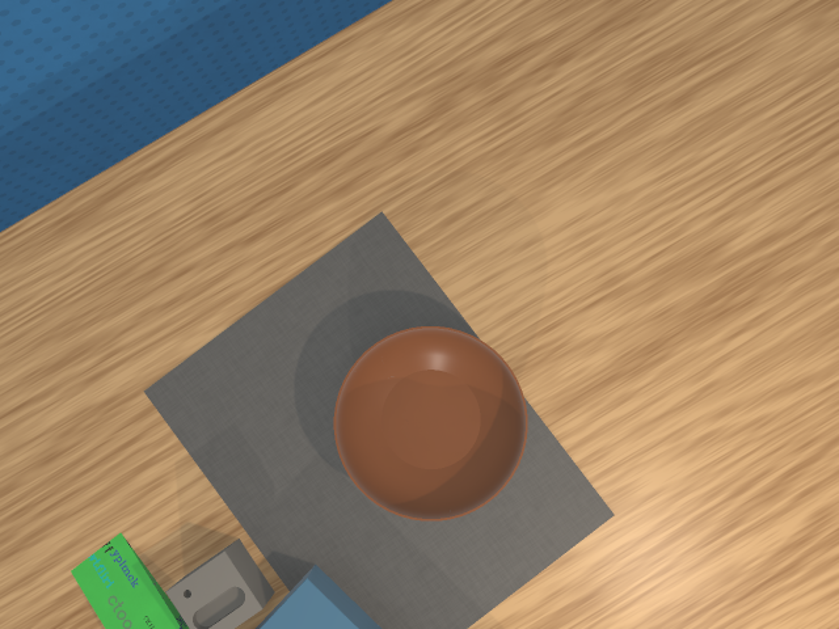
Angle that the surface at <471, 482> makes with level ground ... 43 degrees
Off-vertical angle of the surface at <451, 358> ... 55 degrees
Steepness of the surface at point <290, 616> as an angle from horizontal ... 0 degrees
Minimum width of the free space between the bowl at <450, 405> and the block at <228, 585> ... 0.127 metres
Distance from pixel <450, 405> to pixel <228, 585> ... 0.251 metres
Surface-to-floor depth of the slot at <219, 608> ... 0.010 metres
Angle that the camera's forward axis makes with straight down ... 4 degrees
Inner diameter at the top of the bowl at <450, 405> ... 0.164 metres
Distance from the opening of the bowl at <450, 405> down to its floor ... 0.054 metres
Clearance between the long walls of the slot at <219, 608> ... 0.018 metres
